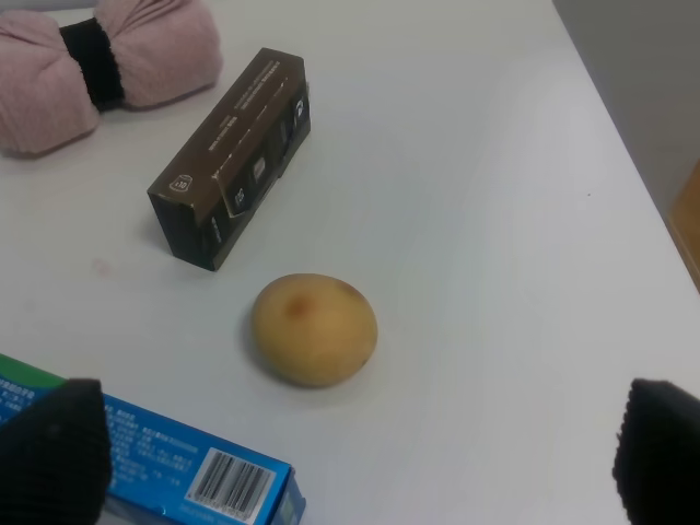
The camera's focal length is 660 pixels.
What's the distance to the counter at pixel [492, 219] from the camera position?
Answer:
470 mm.
Tell me the distance from the viewpoint to the surface at [514, 339].
Answer:
413 mm.
distance camera the surface at [223, 330]
Answer:
421 mm.
